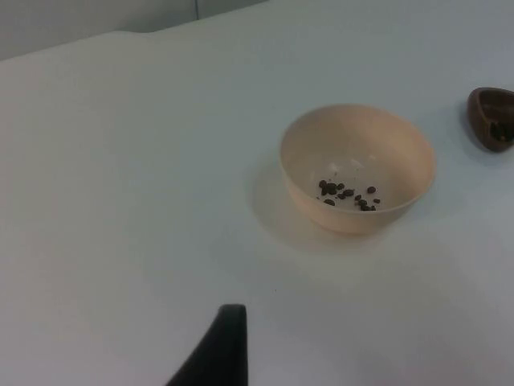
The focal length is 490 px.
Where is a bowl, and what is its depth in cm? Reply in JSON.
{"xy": [357, 146], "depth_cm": 52.9}
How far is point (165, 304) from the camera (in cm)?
43.5
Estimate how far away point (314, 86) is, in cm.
64.3
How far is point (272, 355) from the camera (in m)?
0.41
